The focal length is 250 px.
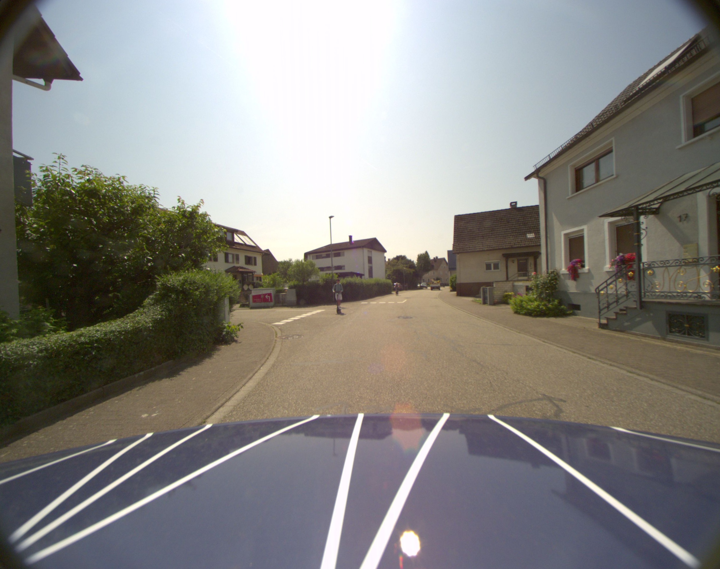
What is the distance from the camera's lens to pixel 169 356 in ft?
15.8

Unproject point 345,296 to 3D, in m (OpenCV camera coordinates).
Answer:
(-1.41, 0.85, 23.27)

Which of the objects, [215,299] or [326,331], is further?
[326,331]

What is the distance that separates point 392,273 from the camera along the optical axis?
198ft

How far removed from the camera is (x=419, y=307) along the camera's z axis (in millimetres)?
17031

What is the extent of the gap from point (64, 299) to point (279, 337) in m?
5.28

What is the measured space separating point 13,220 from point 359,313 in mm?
12130

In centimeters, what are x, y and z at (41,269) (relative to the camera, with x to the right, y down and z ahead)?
(-720, -40, 569)

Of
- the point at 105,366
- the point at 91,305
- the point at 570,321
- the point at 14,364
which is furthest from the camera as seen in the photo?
the point at 570,321

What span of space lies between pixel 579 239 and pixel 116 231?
14.1 metres

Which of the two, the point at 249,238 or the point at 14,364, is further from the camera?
the point at 249,238

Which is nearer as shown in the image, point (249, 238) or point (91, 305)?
point (91, 305)

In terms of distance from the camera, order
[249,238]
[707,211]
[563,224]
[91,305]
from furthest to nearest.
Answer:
[249,238], [563,224], [91,305], [707,211]

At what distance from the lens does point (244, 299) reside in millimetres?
30539

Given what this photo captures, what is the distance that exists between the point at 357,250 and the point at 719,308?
48.0 meters

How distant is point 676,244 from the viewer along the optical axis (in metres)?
6.07

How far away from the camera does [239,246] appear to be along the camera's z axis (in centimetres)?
3347

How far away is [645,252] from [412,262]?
60.4 meters

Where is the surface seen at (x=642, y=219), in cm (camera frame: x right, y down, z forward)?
(717, -173, 644)

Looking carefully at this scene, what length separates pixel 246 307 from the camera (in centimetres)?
2272

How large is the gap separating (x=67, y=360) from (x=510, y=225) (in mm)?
29865

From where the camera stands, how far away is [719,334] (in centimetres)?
460

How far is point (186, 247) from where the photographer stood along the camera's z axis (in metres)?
7.72
